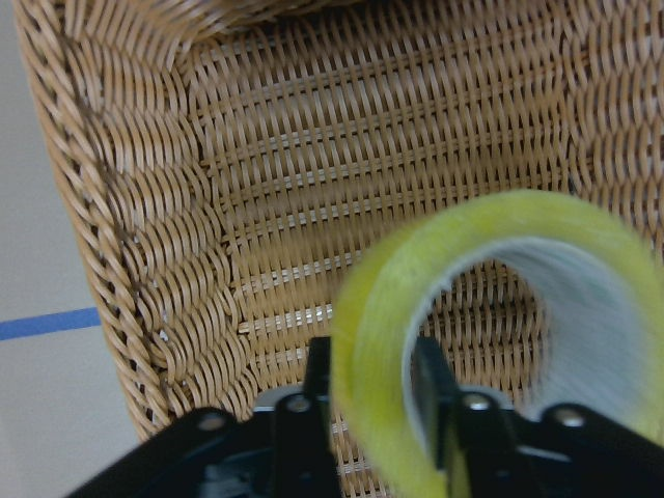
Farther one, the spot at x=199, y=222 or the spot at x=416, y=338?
spot at x=199, y=222
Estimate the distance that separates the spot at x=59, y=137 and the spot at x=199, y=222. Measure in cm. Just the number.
6.9
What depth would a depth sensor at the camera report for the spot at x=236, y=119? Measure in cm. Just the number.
22.7
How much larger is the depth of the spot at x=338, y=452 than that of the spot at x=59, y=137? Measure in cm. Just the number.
9.0
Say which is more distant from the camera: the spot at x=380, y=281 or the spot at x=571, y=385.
spot at x=571, y=385
